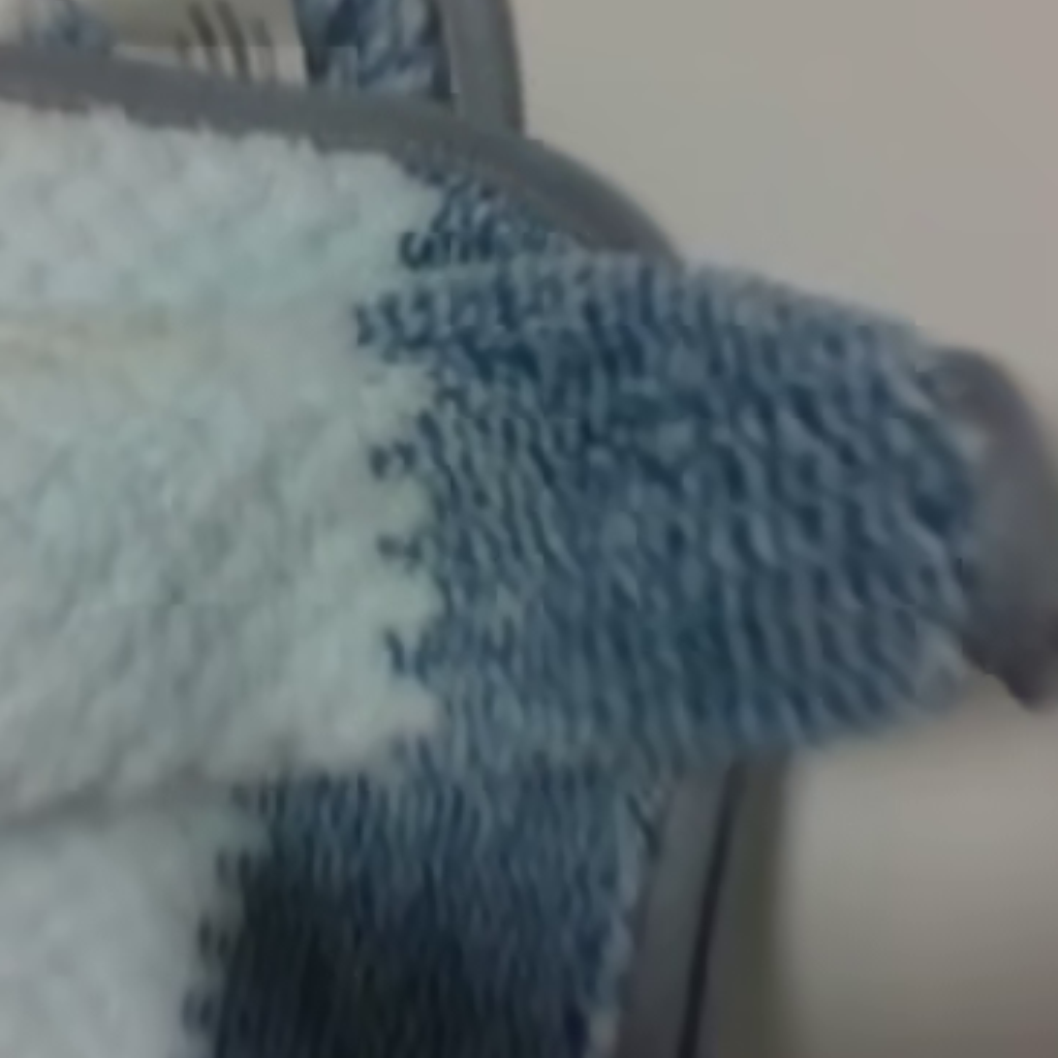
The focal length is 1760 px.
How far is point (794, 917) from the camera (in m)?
0.217
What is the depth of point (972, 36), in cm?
19.5
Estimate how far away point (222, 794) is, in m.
0.185
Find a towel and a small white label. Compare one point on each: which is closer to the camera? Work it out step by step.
Towel: at (10, 530), depth: about 14.0 cm
Small white label: at (190, 4), depth: about 18.0 cm
Compare the depths: 14.0 < 18.0
Closer: towel
